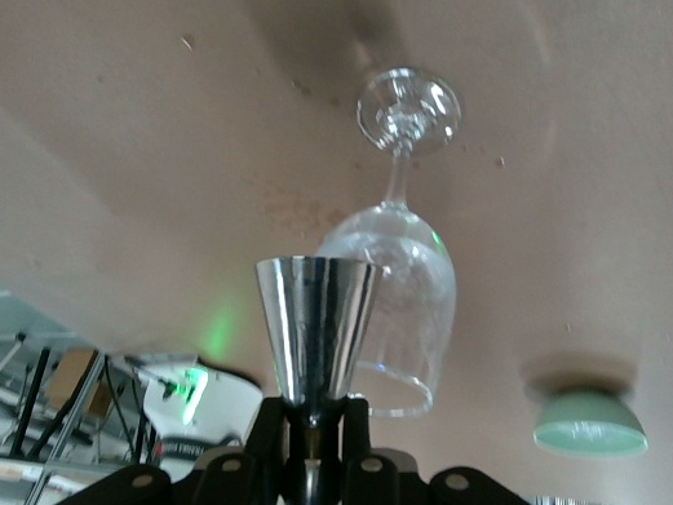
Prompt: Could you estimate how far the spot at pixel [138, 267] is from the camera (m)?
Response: 0.581

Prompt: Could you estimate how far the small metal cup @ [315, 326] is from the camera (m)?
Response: 0.143

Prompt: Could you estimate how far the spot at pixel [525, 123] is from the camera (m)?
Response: 0.325

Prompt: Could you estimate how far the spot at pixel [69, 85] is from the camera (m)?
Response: 0.369

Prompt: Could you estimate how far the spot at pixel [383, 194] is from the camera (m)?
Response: 0.406

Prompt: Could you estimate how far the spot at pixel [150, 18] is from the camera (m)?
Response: 0.312

